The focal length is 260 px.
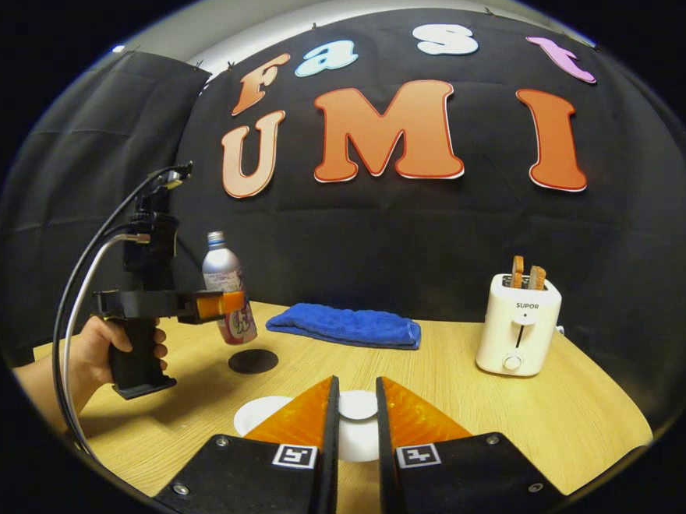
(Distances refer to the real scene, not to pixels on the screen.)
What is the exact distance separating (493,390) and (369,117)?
72.7cm

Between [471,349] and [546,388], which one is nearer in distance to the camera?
[546,388]

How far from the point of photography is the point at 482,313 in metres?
0.552

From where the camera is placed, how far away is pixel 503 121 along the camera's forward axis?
0.399 meters

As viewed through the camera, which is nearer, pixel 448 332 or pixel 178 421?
pixel 178 421

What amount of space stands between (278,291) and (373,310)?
0.321m

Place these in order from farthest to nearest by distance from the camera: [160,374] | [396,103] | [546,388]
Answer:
1. [396,103]
2. [546,388]
3. [160,374]

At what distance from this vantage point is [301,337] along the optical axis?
56.7 cm

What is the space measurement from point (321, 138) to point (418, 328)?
0.636m

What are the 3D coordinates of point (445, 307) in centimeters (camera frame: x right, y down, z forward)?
(26.2, 14.4, 59.1)

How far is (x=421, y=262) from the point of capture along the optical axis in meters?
0.591

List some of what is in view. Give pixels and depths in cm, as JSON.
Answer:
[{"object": "coaster", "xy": [252, 361], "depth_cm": 43.3}, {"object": "white toaster", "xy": [518, 324], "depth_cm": 28.2}, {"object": "bottle", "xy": [224, 285], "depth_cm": 33.3}, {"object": "wooden table", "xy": [446, 374], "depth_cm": 36.3}, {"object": "folded blue cloth", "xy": [344, 325], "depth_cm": 57.5}, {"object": "white teacup lid", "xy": [358, 406], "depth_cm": 10.9}]

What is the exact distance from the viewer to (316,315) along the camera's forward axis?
0.638m

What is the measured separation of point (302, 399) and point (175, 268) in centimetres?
121.6

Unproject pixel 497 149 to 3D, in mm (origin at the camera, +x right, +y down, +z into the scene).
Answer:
(335, -277, 428)

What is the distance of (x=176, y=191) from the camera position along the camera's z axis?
0.969 metres

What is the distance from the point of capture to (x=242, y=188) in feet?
2.648

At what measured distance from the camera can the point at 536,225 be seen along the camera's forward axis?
423 millimetres
